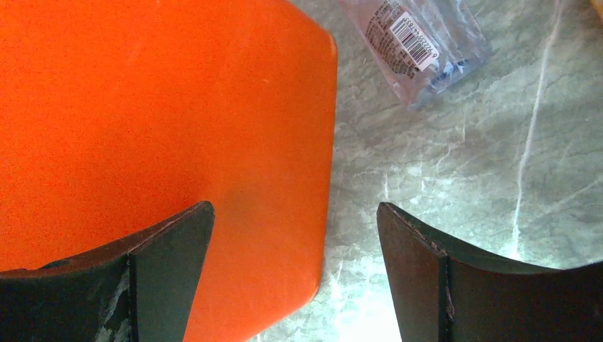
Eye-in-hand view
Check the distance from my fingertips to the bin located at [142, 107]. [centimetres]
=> The bin located at [142, 107] sits 8.1 centimeters from the gripper's fingertips.
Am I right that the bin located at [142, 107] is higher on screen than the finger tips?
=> Yes.
